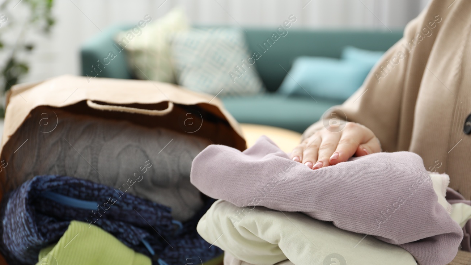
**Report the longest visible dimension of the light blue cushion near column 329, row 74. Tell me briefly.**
I'd guess 0.47 m.

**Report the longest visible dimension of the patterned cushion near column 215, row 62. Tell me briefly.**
I'd guess 0.40 m.

